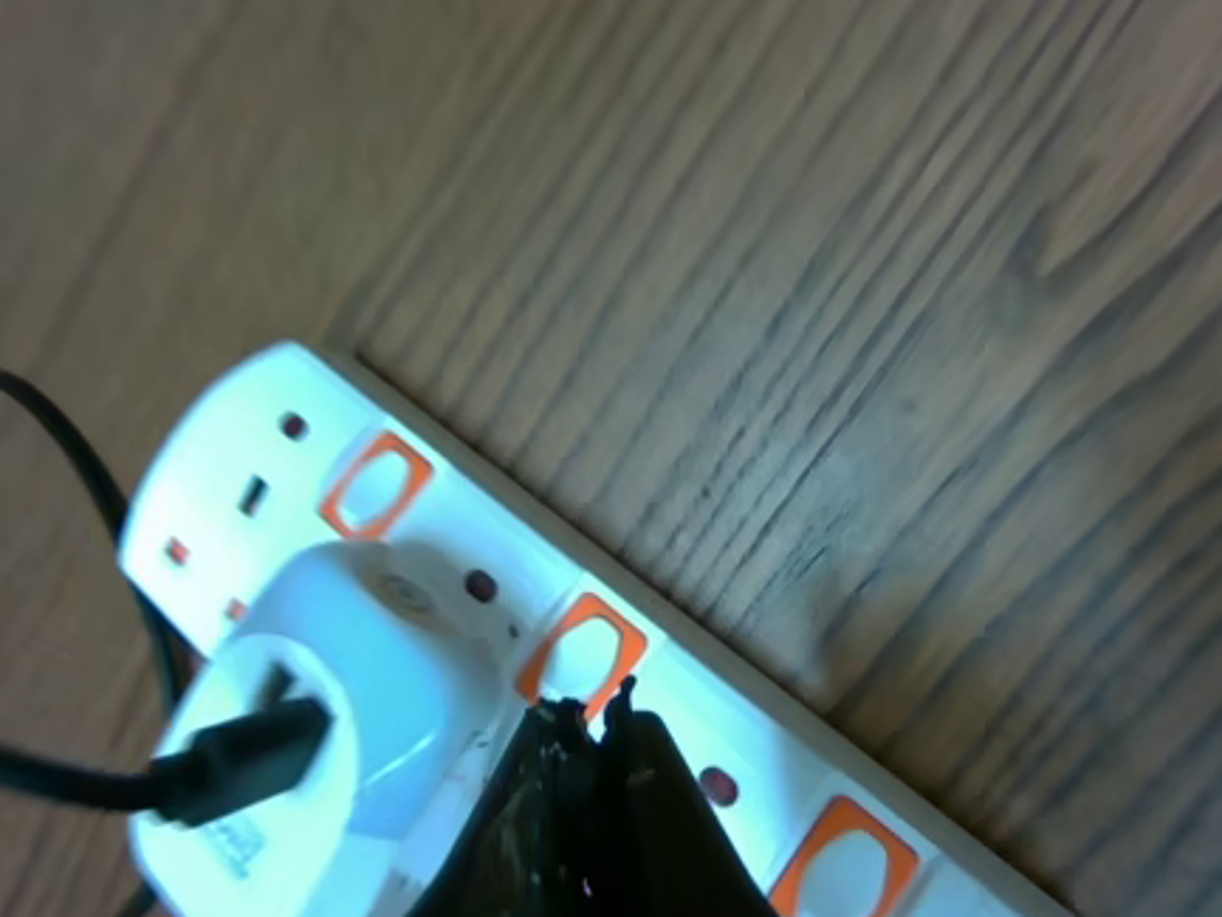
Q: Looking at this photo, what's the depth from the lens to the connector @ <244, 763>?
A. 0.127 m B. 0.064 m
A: A. 0.127 m
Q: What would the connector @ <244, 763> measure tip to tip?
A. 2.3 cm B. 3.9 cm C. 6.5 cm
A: A. 2.3 cm
